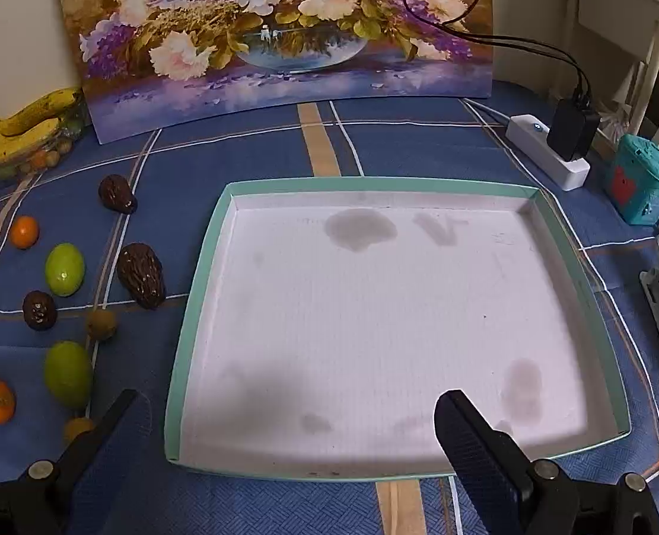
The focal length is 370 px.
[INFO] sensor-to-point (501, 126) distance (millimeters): 432
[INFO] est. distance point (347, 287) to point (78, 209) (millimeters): 317
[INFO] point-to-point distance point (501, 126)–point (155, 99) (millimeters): 468
